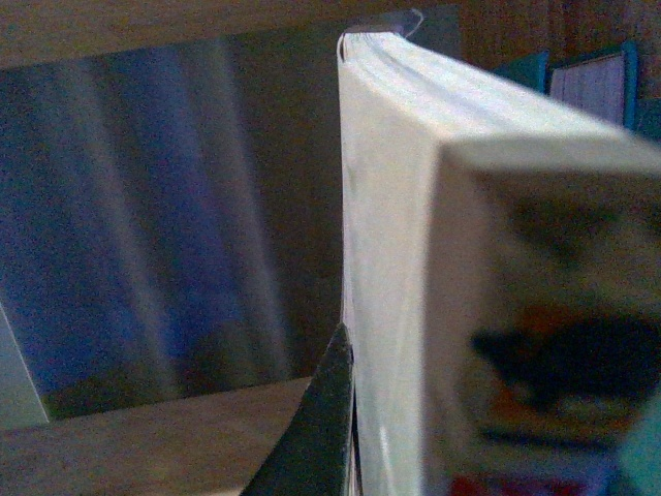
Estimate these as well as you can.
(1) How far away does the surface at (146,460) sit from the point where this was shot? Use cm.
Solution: I'd say 35.7 centimetres.
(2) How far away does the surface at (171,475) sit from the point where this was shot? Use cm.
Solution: I'd say 33.4 centimetres.
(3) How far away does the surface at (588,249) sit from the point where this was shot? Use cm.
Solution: I'd say 7.4 centimetres.
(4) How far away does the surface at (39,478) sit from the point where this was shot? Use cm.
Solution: I'd say 35.3 centimetres.
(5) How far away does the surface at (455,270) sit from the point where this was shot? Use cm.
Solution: I'd say 7.7 centimetres.
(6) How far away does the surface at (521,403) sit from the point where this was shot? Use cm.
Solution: I'd say 7.3 centimetres.
